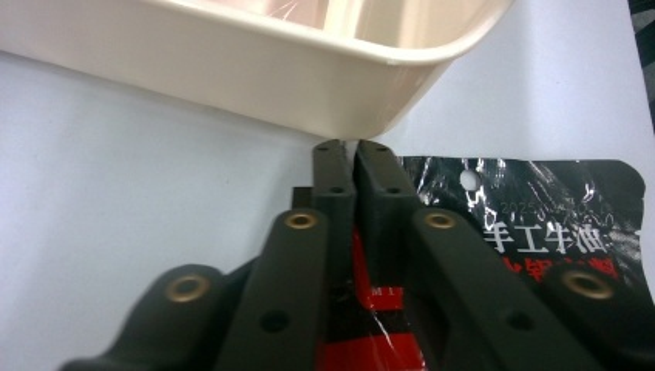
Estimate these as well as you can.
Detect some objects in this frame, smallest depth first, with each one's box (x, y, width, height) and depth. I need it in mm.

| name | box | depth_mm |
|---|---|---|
| beige plastic bin | [0, 0, 513, 139] | 72 |
| black snack packet | [400, 156, 250, 145] | 115 |

